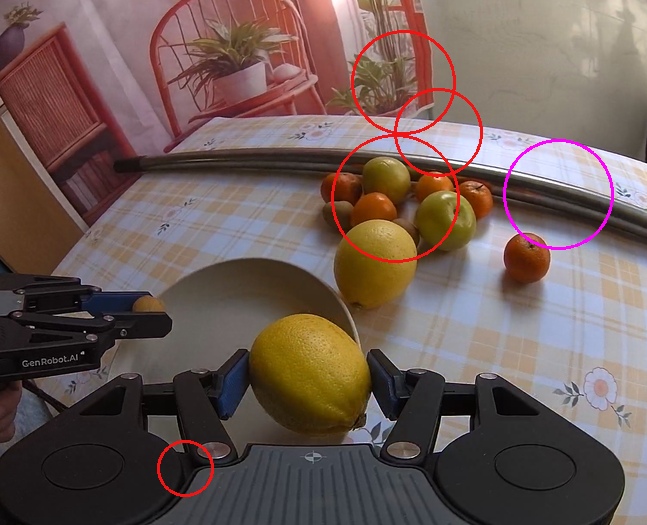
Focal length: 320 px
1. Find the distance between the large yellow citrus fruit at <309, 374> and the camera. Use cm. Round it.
11cm
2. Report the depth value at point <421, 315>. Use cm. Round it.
22cm
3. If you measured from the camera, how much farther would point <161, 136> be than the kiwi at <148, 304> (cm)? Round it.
47cm
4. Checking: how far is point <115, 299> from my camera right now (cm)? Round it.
21cm
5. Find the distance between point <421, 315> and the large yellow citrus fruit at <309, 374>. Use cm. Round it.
13cm
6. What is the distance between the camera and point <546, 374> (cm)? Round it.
16cm
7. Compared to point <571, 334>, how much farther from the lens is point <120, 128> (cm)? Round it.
42cm
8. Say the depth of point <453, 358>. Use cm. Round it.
19cm
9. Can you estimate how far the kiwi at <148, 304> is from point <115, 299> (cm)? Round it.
3cm
